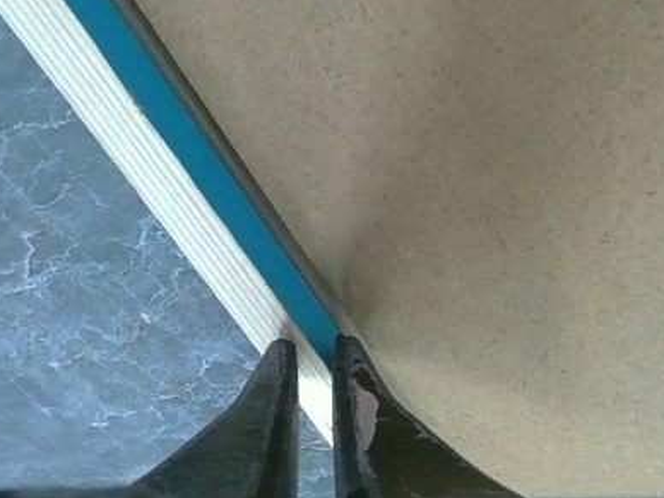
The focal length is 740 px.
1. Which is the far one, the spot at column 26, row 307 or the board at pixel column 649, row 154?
The spot at column 26, row 307
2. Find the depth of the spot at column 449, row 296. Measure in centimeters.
14.2 cm
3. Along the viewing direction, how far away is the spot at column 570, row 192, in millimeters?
116 mm
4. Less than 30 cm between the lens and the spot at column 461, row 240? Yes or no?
Yes
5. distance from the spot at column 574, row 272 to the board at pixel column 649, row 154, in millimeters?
27 mm
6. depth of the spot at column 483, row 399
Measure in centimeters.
15.7 cm
